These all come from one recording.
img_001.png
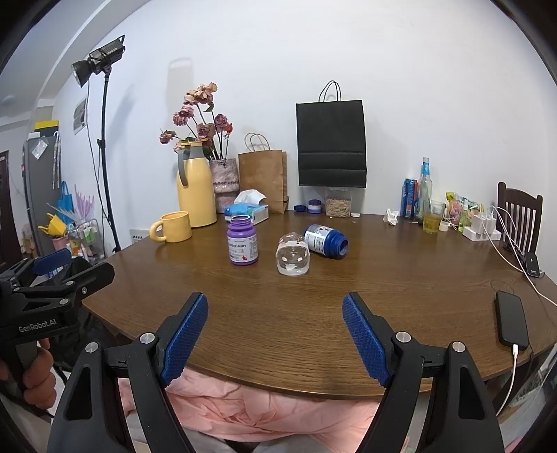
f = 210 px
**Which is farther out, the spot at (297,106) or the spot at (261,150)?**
the spot at (261,150)

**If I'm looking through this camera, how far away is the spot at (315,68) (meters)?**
0.686 meters

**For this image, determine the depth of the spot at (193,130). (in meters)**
0.927 meters

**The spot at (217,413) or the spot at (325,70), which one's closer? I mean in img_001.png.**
the spot at (217,413)

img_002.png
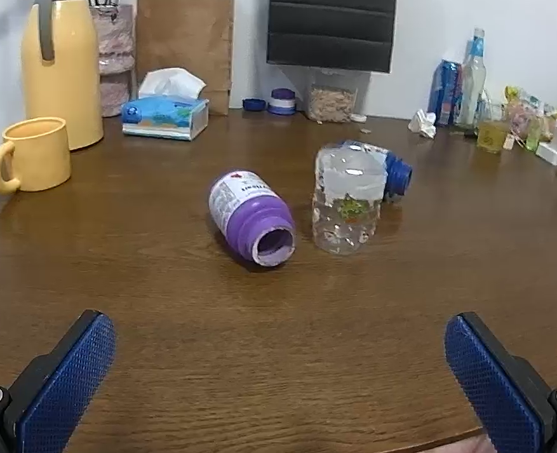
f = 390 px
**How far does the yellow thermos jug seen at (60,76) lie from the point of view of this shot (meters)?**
0.497 meters

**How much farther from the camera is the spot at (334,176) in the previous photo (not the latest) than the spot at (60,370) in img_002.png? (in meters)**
0.646 meters

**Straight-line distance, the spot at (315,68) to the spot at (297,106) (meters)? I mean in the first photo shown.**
0.238 meters

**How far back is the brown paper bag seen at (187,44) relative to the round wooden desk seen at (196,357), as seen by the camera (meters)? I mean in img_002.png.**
0.468 meters

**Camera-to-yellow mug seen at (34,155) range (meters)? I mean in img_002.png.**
0.418 meters

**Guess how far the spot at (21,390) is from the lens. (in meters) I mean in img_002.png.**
0.066 meters

